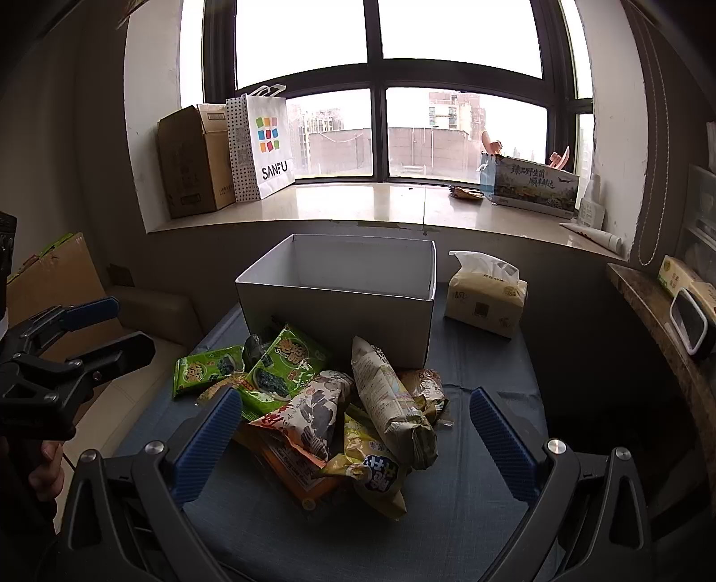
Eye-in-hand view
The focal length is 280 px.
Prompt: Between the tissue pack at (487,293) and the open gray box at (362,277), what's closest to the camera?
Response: The tissue pack, it seems.

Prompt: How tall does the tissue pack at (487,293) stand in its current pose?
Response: It's 0.118 meters tall.

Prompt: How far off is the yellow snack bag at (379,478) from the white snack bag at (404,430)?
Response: Approximately 0.058 meters.

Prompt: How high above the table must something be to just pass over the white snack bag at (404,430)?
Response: Its top is 0.114 meters up.

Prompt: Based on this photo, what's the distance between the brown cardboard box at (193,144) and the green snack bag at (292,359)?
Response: Somewhere around 0.827 meters.

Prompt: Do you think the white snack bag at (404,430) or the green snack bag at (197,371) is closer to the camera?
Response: The white snack bag.

